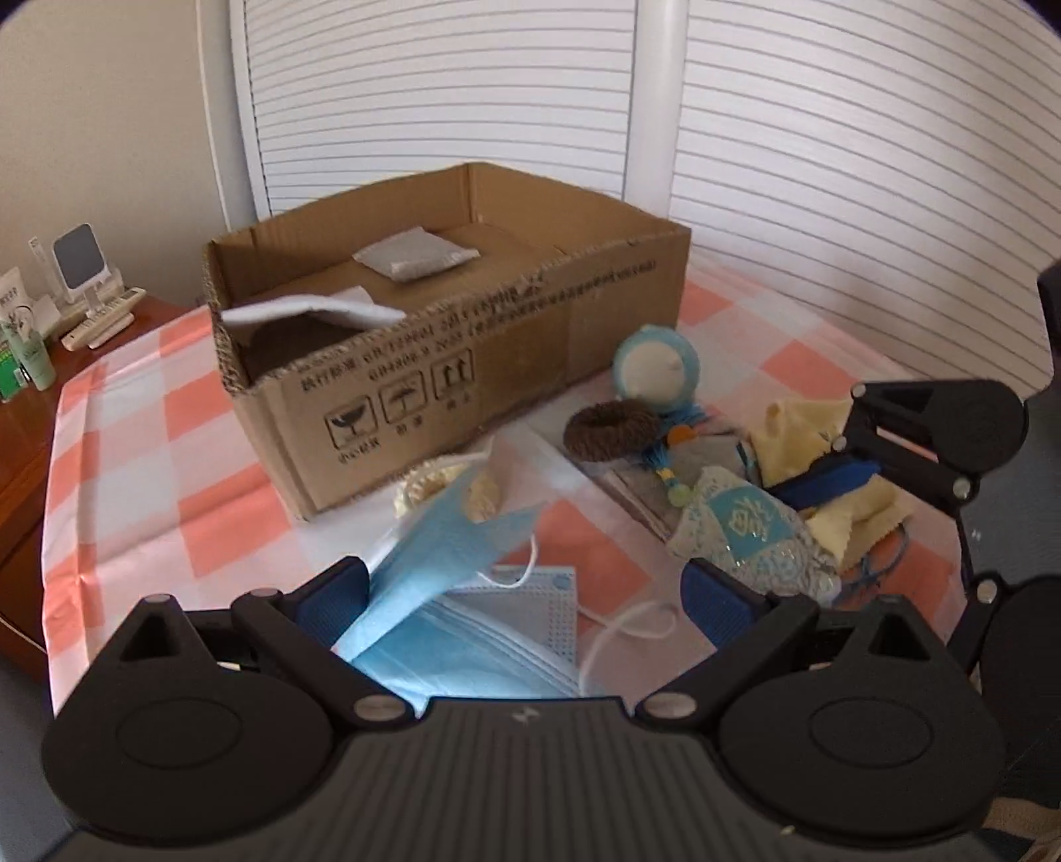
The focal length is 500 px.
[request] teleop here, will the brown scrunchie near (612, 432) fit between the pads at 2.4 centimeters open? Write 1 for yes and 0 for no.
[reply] 0
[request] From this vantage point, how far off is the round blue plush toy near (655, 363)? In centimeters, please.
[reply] 22.7 centimeters
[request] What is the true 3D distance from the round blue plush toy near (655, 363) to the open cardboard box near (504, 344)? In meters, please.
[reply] 0.072 meters
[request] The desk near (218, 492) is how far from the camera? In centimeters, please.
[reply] 21.3 centimeters
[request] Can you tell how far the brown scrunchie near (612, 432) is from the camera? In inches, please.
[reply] 8.6 inches
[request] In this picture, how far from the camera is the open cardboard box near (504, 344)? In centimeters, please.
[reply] 21.3 centimeters
